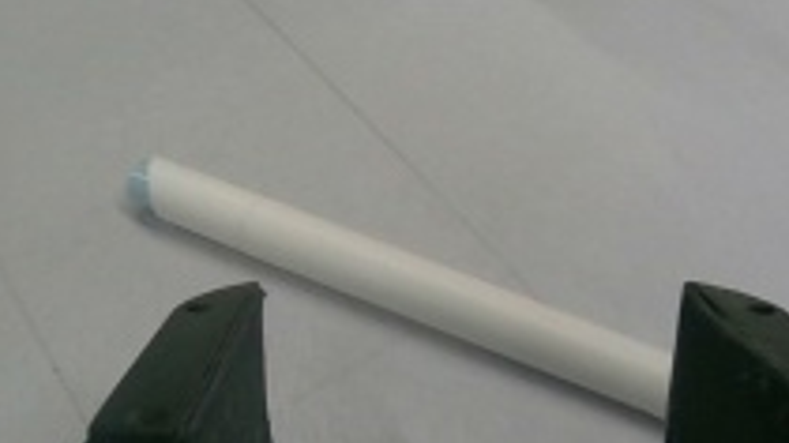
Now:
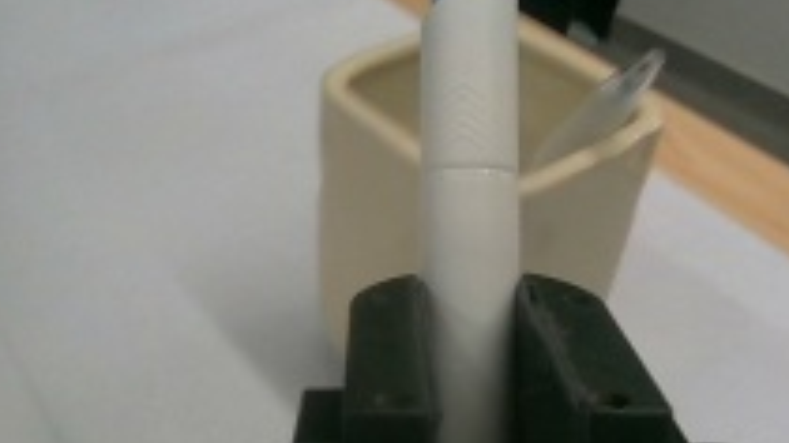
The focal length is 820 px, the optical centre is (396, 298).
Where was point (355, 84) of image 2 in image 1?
out of view
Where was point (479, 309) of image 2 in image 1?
moved
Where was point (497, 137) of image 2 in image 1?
moved
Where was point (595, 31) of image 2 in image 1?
out of view
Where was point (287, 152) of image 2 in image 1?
out of view
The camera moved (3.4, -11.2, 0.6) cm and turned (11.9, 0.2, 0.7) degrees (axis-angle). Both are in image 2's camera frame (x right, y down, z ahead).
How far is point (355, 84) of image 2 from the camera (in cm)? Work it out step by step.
In image 1: out of view, so can't triangulate
Depth ~ 24.0 cm
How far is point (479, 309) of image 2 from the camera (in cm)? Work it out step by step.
In image 1: it moved, so can't triangulate
Depth ~ 9.2 cm
